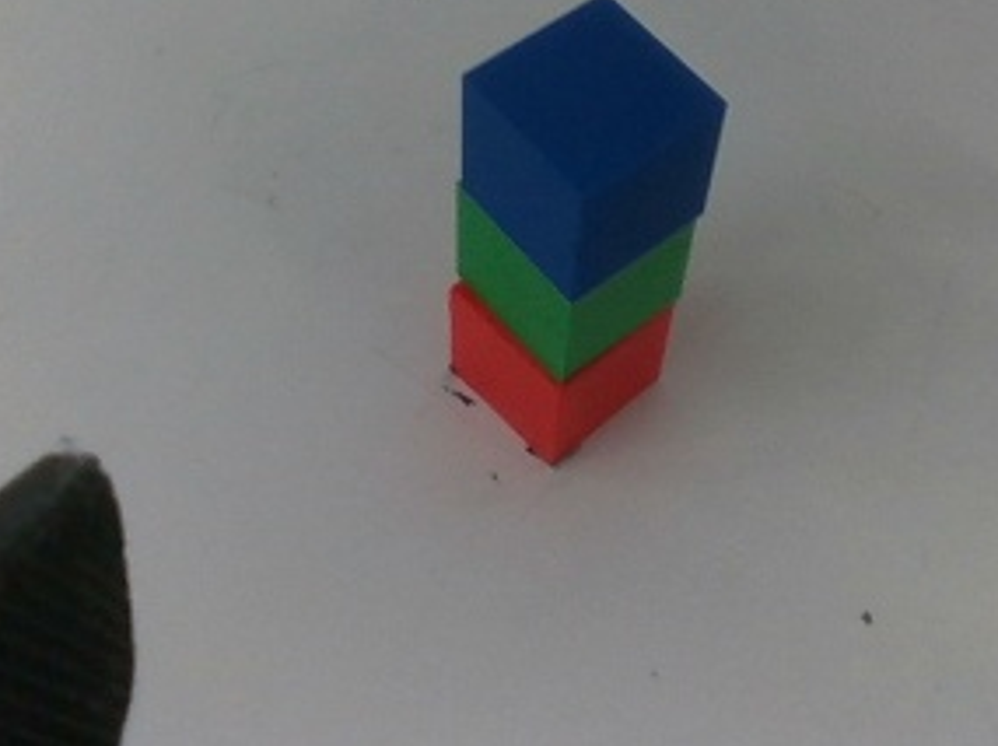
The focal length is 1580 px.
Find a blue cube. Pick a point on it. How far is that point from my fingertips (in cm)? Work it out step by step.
Where the fingertips would meet: pixel (614, 576), depth ~ 11.9 cm
Blue cube: pixel (590, 117), depth ~ 39.8 cm
Ahead = object depth - fingertip depth = 39.8 - 11.9 = 27.9 cm
Right of the fingertips ~ 0.9 cm
Down from the fingertips ~ -4.1 cm
Straight-line distance = sqrt(ahead**2 + right**2 + down**2) = sqrt(27.9**2 + 0.9**2 + (-4.1)**2) = 28.2 cm
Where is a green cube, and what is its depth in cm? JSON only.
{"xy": [569, 330], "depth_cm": 44.0}
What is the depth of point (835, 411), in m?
0.523
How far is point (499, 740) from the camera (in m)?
0.455
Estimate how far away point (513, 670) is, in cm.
46.7
